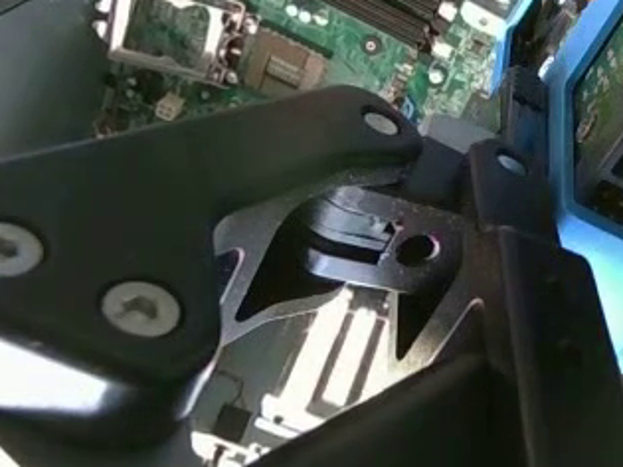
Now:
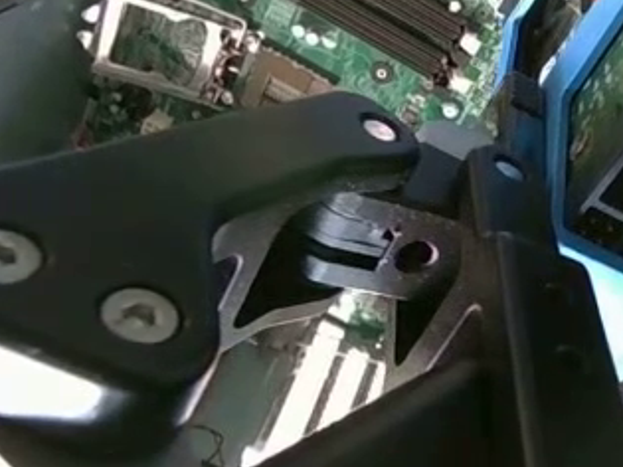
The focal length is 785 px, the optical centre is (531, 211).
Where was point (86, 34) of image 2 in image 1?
[100, 24]
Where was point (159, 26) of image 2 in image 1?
[166, 14]
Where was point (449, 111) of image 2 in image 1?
[435, 77]
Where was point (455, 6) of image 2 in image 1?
out of view
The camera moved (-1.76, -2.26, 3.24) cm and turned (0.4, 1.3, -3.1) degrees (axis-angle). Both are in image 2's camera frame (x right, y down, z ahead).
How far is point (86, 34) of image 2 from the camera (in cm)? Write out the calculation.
Match in image 1: (100, 24)
Lens distortion: small
Corrected for the turn = (100, 24) rotated by (-0.4, -1.3, 3.1) degrees = (88, 4)
Parallax in y = 4 − 34 = -30 px
Pixels from centre = 4 − 211 = -207 px
Depth = (focal length × move down − pixels from centre × move ahead) / parallax = (785 × (-2.26) − (-207) × 3.24) / (-30) = (-1774.1 − (-670.68)) / (-30) = -1103.42 / (-30) = 36.8 cm
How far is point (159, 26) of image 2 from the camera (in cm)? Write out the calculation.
Match in image 1: (166, 14)
Lens distortion: small
Corrected for the turn = (166, 14) rotated by (-0.4, -1.3, 3.1) degrees = (156, -2)
Parallax in y = -2 − 26 = -28 px
Pixels from centre = -2 − 211 = -213 px
Depth = (focal length × move down − pixels from centre × move ahead) / parallax = (785 × (-2.26) − (-213) × 3.24) / (-28) = (-1774.1 − (-690.12)) / (-28) = -1083.98 / (-28) = 38.7 cm
